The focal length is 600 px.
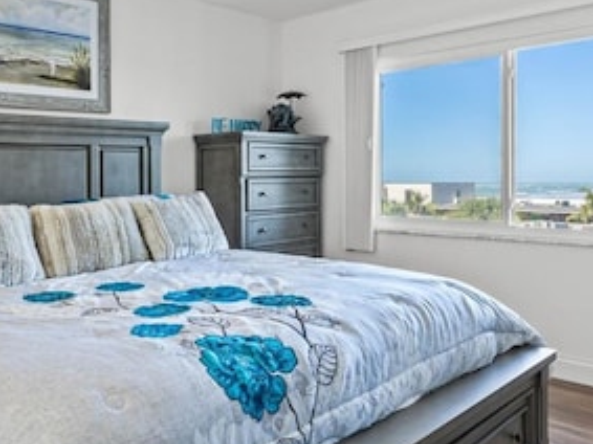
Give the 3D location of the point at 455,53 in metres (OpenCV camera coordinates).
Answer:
(0.97, -1.09, 4.20)

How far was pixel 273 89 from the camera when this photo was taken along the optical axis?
16.1ft

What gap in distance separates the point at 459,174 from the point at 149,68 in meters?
2.16

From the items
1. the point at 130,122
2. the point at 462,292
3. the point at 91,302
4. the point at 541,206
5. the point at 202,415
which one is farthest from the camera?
the point at 541,206

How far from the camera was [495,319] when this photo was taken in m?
2.30

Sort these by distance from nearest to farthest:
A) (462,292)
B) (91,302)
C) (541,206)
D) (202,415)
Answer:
(202,415)
(91,302)
(462,292)
(541,206)

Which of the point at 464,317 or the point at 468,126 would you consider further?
the point at 468,126

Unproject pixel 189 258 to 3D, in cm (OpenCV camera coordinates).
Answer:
(-54, 18, 290)

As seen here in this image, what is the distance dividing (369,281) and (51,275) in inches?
50.5

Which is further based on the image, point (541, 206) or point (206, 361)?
point (541, 206)

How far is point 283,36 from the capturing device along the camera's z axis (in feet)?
16.1

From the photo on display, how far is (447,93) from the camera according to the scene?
4.33 m

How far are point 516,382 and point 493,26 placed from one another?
2577 mm

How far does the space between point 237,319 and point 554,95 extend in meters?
3.00

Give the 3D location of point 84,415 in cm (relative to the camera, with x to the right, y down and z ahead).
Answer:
(-38, 35, 102)

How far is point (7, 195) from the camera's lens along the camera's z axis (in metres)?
2.81

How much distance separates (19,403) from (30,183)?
2.13 meters

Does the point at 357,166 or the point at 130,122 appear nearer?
the point at 130,122

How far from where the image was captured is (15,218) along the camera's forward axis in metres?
2.37

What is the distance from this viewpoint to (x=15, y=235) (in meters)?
2.29

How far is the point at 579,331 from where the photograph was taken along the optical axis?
386cm

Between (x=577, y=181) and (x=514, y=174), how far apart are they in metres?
0.33

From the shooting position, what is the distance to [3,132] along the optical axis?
278cm
